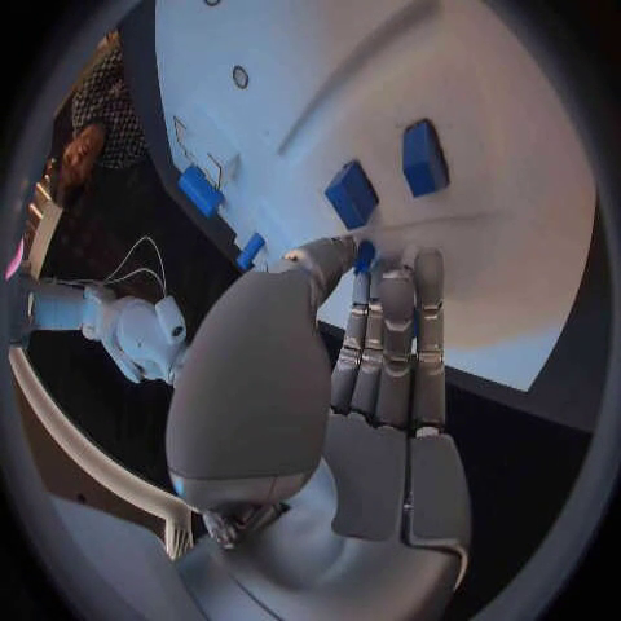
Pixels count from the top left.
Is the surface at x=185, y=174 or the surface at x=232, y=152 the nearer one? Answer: surface at x=232, y=152
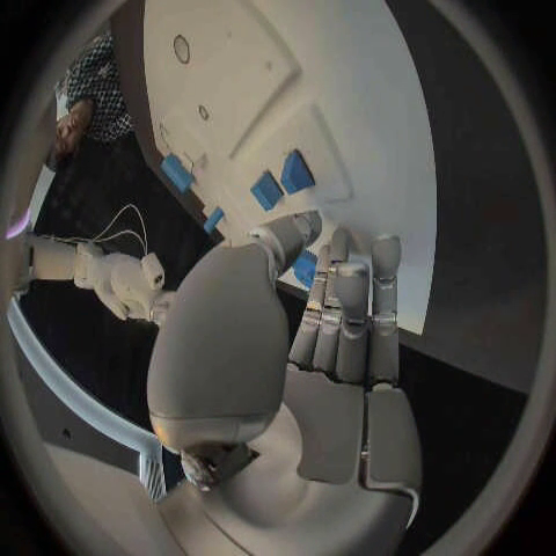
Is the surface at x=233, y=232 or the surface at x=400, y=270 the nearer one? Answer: surface at x=400, y=270
